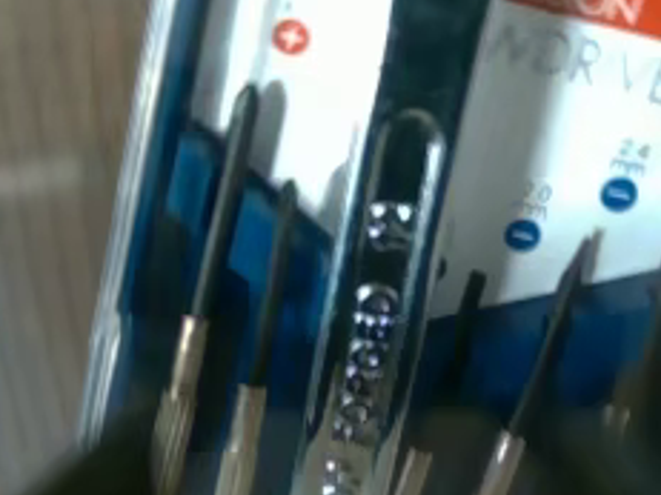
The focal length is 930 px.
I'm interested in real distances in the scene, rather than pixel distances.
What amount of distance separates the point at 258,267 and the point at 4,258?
0.122 feet

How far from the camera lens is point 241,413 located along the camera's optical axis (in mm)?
116

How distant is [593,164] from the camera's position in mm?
103

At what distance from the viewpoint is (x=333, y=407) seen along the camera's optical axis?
4.27 inches

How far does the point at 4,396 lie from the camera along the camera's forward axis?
132mm

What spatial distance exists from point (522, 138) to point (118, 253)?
4.9 cm

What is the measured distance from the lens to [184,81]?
0.343ft

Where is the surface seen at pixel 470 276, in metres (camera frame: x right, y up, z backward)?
(0.017, -0.003, -0.111)

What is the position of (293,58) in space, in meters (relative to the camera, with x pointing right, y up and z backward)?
(-0.004, 0.021, -0.101)

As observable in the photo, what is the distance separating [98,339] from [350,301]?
0.136ft

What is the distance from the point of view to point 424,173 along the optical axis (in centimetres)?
9.7

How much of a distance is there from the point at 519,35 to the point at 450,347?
38 mm

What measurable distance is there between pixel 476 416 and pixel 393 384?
0.048ft

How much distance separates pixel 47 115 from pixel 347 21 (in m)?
0.041

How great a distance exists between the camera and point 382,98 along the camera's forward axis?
0.308ft

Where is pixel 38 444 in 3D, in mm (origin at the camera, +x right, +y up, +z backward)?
(-41, -27, -134)

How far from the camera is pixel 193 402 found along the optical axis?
11.5 centimetres

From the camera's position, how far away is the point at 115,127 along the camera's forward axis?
0.381ft
